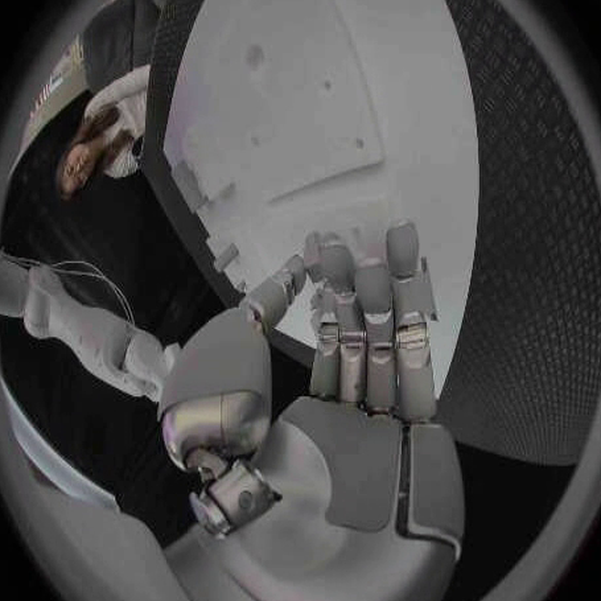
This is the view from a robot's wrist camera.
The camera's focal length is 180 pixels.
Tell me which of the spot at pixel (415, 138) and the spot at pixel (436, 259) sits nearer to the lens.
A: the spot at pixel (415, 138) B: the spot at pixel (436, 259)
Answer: A
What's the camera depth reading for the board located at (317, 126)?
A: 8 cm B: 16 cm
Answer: A
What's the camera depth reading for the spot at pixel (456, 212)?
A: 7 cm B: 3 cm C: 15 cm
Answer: A
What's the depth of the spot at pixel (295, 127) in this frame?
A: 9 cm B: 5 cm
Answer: A
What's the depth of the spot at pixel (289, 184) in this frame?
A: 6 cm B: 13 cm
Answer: B
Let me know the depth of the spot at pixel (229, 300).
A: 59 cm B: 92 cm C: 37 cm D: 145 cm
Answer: A
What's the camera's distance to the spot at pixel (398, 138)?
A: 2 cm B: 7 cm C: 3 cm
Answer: B
